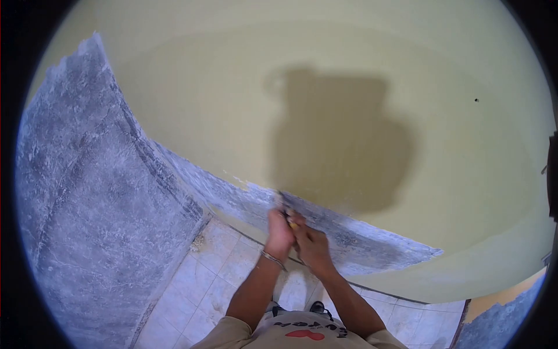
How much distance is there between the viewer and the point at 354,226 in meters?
0.422

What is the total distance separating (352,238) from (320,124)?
0.388 m

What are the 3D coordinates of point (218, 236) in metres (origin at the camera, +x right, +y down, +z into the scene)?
(-0.669, 0.577, 1.540)

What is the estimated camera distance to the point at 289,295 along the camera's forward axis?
1.258 meters

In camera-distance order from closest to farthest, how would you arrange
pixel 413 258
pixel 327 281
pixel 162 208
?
pixel 327 281, pixel 413 258, pixel 162 208

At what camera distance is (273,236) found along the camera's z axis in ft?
1.270

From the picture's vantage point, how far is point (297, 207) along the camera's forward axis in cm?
47.7

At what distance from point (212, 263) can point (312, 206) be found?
4.783 feet

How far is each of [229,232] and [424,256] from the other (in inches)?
61.53

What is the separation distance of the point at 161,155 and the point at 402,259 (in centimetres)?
129.3

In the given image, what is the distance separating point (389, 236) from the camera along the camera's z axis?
1.233 ft

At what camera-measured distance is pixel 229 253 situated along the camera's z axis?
4.818 feet

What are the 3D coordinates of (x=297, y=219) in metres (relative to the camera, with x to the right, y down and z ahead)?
(0.019, 0.103, 0.416)

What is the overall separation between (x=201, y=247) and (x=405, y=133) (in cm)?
178.9

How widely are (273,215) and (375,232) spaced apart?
0.256m

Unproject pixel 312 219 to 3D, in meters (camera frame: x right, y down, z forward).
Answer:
(0.067, 0.124, 0.494)

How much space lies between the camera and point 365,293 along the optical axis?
4.062ft

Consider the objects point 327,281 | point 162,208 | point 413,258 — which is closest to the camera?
point 327,281

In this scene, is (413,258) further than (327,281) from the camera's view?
Yes

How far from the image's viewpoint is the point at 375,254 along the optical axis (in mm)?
512

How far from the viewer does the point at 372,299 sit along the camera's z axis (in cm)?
123.7
